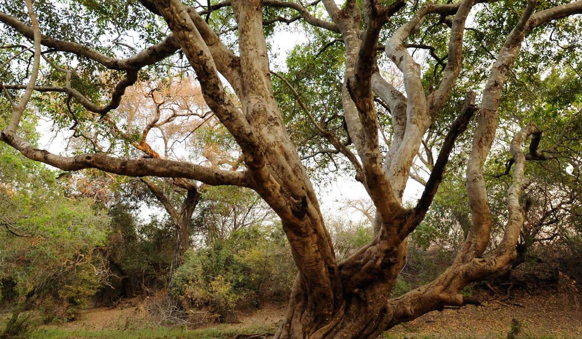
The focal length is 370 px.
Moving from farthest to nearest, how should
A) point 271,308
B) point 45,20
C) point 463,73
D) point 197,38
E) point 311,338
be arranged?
1. point 271,308
2. point 463,73
3. point 45,20
4. point 311,338
5. point 197,38

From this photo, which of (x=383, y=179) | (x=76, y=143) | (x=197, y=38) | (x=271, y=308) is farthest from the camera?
(x=271, y=308)

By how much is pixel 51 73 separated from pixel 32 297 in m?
8.89

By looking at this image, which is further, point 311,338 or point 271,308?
point 271,308

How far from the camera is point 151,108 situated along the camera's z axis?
1440 centimetres

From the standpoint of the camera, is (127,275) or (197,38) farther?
(127,275)

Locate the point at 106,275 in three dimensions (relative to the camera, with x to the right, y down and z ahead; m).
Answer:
(-7.10, 4.09, 13.56)

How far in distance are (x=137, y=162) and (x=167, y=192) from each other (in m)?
12.3

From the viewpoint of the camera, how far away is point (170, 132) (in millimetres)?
14618

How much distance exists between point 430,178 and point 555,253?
9670mm

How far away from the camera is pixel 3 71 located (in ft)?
20.4

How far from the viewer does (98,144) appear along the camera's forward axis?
7.14 metres

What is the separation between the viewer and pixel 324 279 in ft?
16.0

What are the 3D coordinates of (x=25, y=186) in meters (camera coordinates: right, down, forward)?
(-7.84, 0.50, 10.35)

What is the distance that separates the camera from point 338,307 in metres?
5.38

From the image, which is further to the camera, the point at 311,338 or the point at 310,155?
the point at 310,155

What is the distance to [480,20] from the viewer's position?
7.81 m

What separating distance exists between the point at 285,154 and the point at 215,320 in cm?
854

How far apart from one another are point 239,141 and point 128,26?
205 inches

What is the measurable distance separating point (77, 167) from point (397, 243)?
3.70m

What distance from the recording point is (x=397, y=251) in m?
4.88

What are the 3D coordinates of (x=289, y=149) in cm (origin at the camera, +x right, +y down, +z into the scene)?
(-3, -26, 471)

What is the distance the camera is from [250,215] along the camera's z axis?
15995mm
